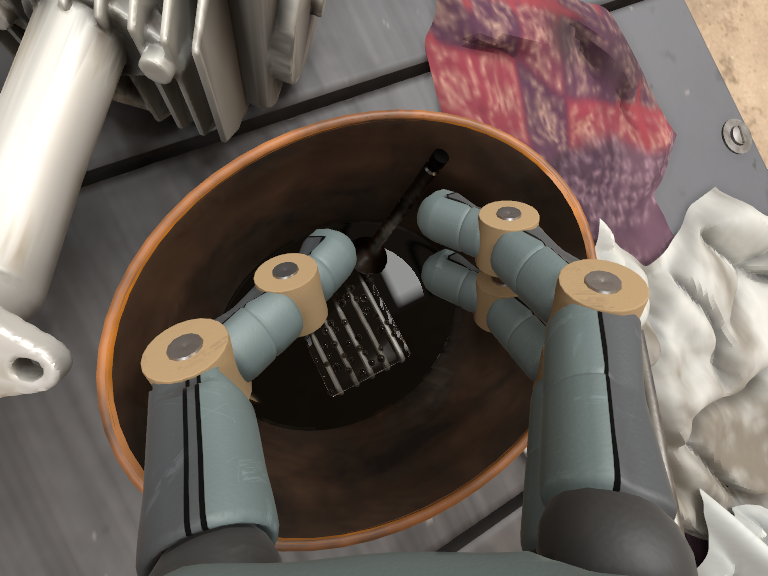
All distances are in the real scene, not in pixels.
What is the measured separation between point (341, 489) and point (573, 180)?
7.83 inches

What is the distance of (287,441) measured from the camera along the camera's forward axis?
143mm

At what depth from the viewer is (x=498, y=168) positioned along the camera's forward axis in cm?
12.4

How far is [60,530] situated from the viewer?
158 mm

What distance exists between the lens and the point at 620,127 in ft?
0.781

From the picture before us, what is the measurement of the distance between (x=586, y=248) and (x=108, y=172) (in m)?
0.198

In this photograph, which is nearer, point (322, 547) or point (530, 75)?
point (322, 547)

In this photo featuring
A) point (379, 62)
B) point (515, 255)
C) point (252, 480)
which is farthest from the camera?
point (379, 62)

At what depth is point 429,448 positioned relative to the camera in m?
0.120

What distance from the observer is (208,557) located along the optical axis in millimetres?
52

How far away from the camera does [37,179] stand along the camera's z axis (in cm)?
10.9

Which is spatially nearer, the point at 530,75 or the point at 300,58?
the point at 300,58

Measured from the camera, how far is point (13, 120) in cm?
10.7

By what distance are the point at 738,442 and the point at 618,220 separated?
0.440ft

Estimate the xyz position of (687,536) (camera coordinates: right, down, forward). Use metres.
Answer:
(0.162, 0.133, 0.219)

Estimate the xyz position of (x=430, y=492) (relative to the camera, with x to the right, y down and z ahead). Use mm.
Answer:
(12, 51, 102)

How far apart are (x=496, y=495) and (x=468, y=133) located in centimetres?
17.0

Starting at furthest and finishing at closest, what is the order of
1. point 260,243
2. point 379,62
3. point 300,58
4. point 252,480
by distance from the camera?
1. point 379,62
2. point 300,58
3. point 260,243
4. point 252,480

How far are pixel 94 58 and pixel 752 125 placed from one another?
1223mm

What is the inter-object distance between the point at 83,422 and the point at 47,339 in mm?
92

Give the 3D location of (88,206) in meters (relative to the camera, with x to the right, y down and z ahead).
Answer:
(-0.125, -0.035, 0.173)

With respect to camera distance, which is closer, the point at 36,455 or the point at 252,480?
the point at 252,480

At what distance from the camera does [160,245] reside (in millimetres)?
91
